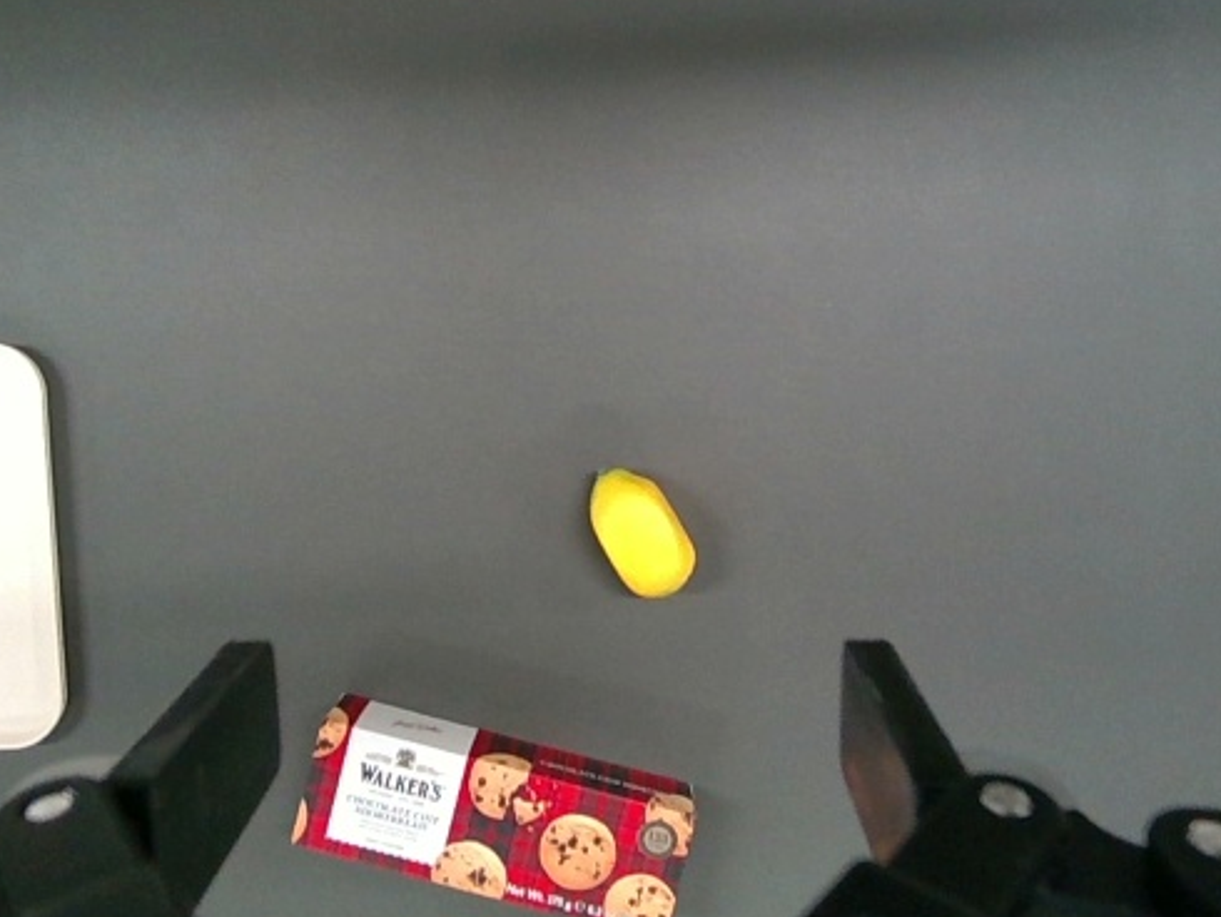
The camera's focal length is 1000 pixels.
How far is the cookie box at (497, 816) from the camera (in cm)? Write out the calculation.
Actual span ≈ 21.5 cm
Opposite edges: (313, 768), (682, 865)
Span in pixels = √((682 - 313)² + (865 - 768)²) = 382 px
Distance = focal length × actual span / span in pixels = 1000 × 21.5 / 382 = 56.3 cm
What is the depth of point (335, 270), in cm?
61.3
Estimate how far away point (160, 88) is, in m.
0.617
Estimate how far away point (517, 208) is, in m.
0.607
